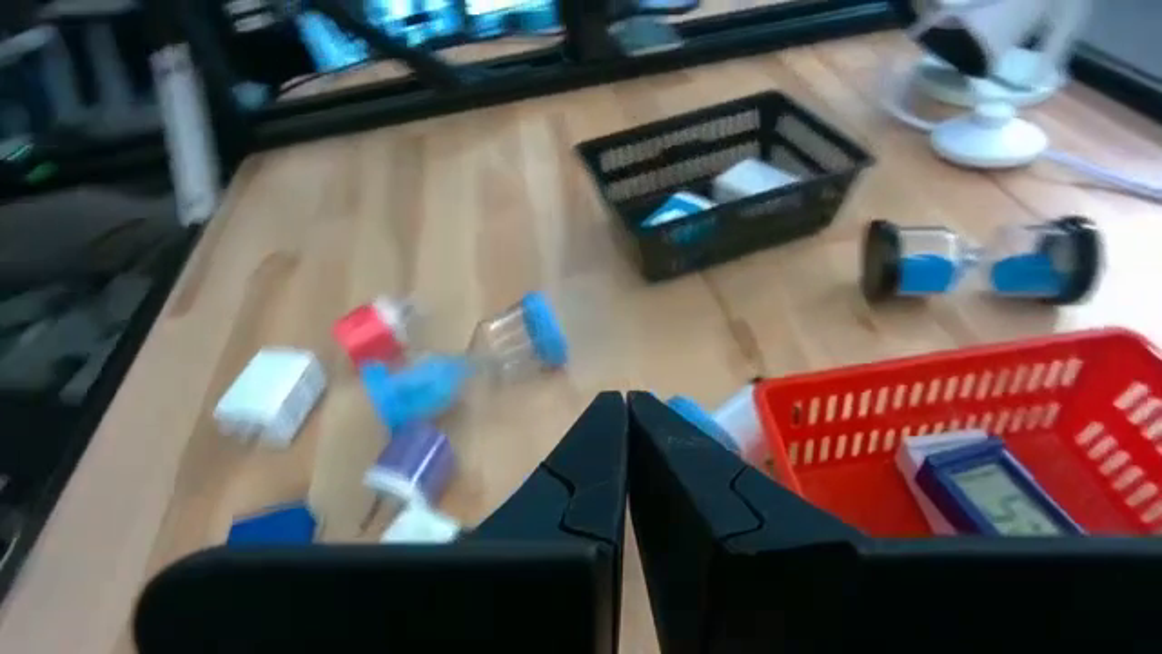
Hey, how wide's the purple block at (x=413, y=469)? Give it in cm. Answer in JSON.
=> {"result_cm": 3.3}
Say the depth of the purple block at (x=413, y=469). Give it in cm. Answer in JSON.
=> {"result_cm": 26.3}
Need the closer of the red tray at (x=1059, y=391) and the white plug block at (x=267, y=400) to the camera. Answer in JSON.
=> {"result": "red tray"}
